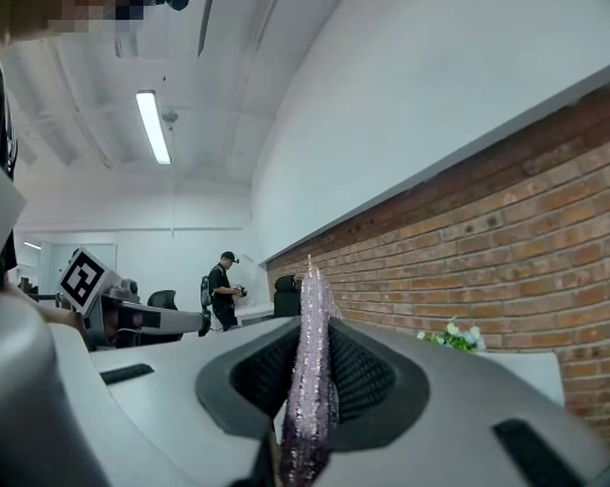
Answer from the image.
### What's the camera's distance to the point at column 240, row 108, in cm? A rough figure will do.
Roughly 174 centimeters.

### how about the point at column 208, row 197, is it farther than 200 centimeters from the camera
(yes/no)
Yes

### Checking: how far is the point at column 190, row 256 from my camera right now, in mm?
About 2794 millimeters from the camera.

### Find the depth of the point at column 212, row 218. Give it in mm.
Roughly 3045 millimeters from the viewpoint.

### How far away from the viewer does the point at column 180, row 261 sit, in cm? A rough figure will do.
The point at column 180, row 261 sits about 271 centimeters away.

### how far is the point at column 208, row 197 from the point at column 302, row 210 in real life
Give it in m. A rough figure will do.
Approximately 2.58 meters.

